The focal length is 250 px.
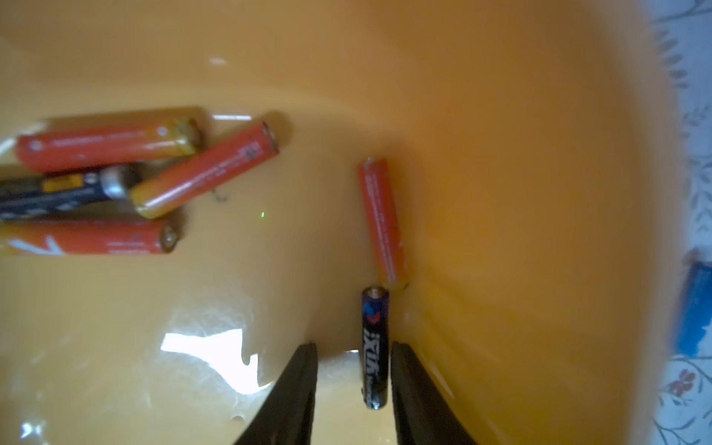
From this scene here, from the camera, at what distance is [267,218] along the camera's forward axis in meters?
0.088

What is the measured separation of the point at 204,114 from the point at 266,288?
0.058 meters

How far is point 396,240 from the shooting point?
0.288 ft

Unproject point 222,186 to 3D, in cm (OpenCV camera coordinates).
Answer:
(-4.4, -1.0, 8.4)

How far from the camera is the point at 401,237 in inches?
3.57

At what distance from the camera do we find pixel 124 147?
2.73 inches

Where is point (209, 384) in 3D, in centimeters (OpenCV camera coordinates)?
(-5.5, 5.9, 9.5)

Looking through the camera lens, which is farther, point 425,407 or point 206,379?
point 206,379

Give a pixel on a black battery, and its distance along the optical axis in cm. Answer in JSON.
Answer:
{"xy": [375, 347], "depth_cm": 8.9}

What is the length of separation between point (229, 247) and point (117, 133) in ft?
0.140

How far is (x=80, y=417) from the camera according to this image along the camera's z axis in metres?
0.088

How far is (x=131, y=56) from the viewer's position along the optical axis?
2.85 inches

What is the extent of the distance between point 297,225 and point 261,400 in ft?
0.225

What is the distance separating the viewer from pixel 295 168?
86 mm

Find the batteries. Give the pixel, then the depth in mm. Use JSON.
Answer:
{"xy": [204, 171], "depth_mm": 74}

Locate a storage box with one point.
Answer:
[501,154]

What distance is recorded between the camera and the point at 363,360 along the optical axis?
3.66 inches

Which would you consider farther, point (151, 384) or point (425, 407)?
point (151, 384)

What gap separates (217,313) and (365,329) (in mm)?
54
